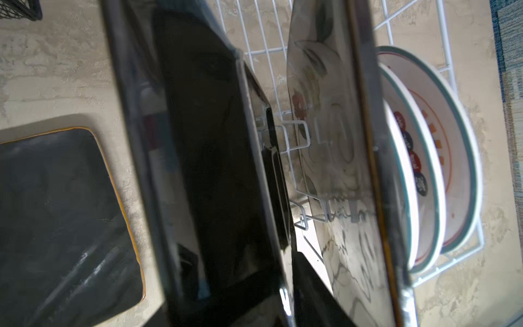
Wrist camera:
Ignoring sideways offset, the plate @ (416, 136) is ahead of the fingertips along the tool axis by 33 mm.
Lining up the fingers on the plate @ (416, 136) means moving them 94 mm to the right and 52 mm up.
